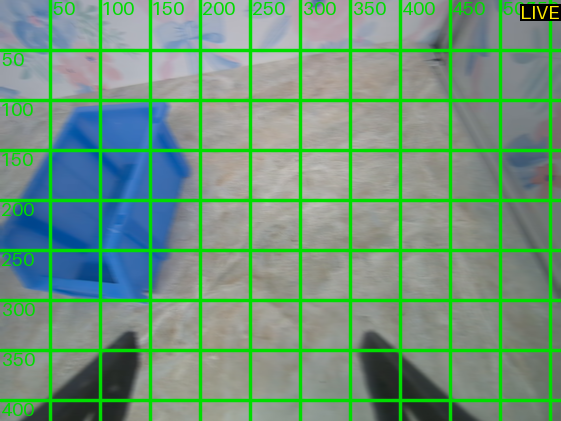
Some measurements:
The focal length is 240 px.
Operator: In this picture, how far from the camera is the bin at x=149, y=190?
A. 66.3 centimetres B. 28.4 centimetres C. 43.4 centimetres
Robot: B
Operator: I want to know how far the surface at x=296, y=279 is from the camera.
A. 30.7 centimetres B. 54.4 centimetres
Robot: A
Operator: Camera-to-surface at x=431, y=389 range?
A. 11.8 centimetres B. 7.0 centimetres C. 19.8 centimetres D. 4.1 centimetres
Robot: B
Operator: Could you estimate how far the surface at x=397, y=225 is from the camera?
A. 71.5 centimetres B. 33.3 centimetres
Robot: B
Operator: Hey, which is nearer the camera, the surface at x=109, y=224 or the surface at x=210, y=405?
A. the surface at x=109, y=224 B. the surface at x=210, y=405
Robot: B
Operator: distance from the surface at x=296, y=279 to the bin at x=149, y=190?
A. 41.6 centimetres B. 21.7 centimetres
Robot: B
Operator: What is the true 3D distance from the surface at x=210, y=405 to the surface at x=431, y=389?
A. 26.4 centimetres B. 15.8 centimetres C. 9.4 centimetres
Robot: A
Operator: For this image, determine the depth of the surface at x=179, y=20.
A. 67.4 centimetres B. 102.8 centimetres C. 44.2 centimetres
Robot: C
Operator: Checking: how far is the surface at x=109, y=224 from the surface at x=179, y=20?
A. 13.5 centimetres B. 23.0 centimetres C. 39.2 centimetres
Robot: C
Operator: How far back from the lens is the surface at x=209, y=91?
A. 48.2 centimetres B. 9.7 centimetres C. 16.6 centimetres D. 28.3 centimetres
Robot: A
